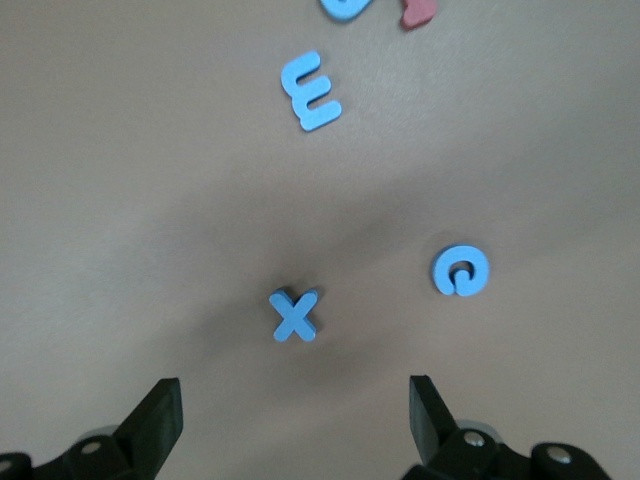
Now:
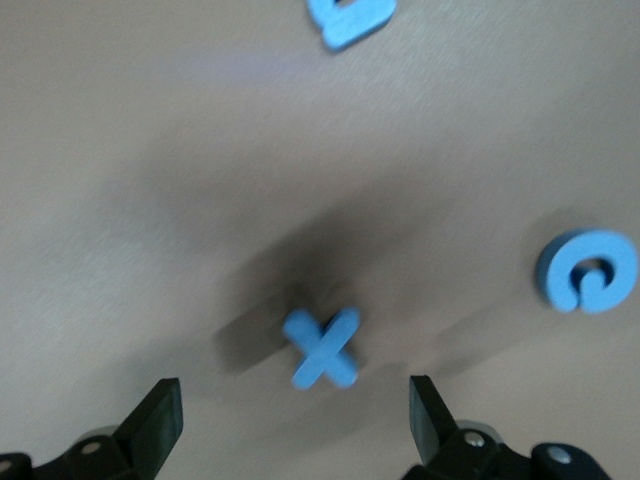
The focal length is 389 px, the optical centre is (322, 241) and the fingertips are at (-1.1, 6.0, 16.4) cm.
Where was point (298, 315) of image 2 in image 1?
[278, 293]
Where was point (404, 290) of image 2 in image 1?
[347, 279]
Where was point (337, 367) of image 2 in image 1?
[303, 327]
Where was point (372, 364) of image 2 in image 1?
[326, 327]
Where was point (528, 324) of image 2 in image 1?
[425, 302]
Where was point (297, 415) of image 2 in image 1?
[275, 361]
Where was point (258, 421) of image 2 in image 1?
[249, 364]
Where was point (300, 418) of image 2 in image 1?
[277, 363]
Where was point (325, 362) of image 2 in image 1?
[295, 324]
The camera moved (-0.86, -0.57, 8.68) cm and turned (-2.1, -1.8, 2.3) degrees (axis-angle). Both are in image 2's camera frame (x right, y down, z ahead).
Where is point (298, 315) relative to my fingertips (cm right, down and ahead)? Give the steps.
Same point in image 1: (278, 293)
Lens distortion: small
Corrected for the turn = (278, 293) rotated by (2.1, 1.8, -2.3) degrees = (292, 280)
Shift in y = 280 − 315 = -35 px
Pixels from centre = 280 − 241 = 39 px
Depth = (focal length × move down − pixels from centre × move ahead) / shift = (389 × (-0.57) − 39 × 8.68) / (-35) = (-221.73 − 338.52) / (-35) = -560.25 / (-35) = 16.0 cm
Right of the camera = (x − centre x) × depth / focal length = (298 − 322) × 16.0 / 389 = -1.0 cm
Down from the camera = (y − centre y) × depth / focal length = (315 − 241) × 16.0 / 389 = 3.0 cm
From the fingertips = (right, down, depth) − fingertips = (-1.0, 3.0, 16.0) − (-1.1, 6.0, 16.4) = (0.1, -3.0, -0.4) cm
Between the fingers? no
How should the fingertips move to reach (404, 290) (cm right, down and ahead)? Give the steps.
Same point in image 1: (347, 279)
Lens distortion: small
Corrected for the turn = (347, 279) rotated by (2.1, 1.8, -2.3) degrees = (360, 263)
Shift in x = 360 − 404 = -44 px
Pixels from centre = 360 − 322 = 38 px
Depth = (focal length × move right − pixels from centre × move ahead) / shift = (389 × (-0.86) − 38 × 8.68) / (-44) = (-334.54 − 329.84) / (-44) = -664.38 / (-44) = 15.1 cm
Right of the camera = (x − centre x) × depth / focal length = (404 − 322) × 15.1 / 389 = 3.2 cm
Down from the camera = (y − centre y) × depth / focal length = (290 − 241) × 15.1 / 389 = 1.9 cm
From the fingertips = (right, down, depth) − fingertips = (3.2, 1.9, 15.1) − (-1.1, 6.0, 16.4) = (4.3, -4.1, -1.3) cm
Between the fingers? no
